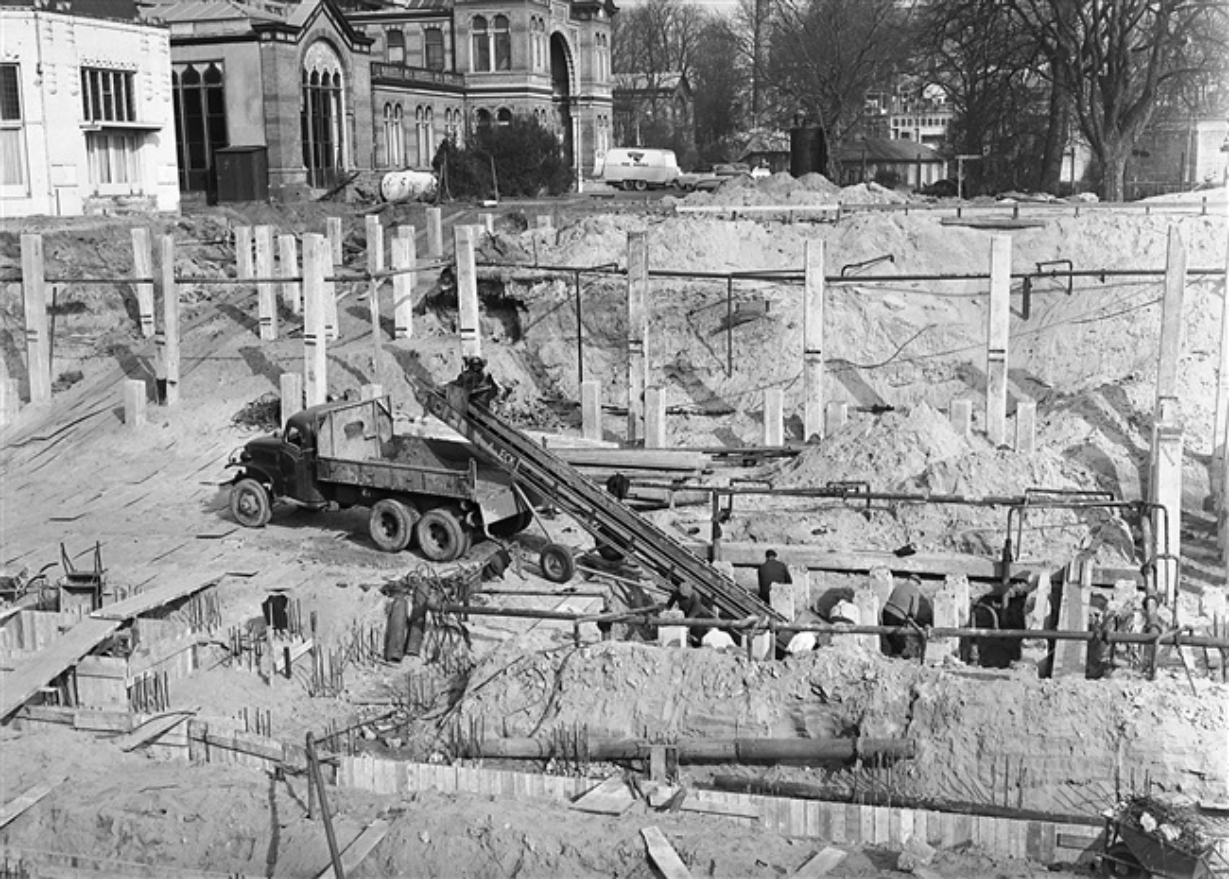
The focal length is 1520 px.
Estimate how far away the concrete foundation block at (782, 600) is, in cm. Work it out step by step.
Edges: (789, 584), (789, 621)
True size ~ 35.5 cm
Size in the image = 621 - 584 = 37 px
Distance = focal length * true size / size in the image = 1520 * 35.5 / 37 = 1458.4 cm
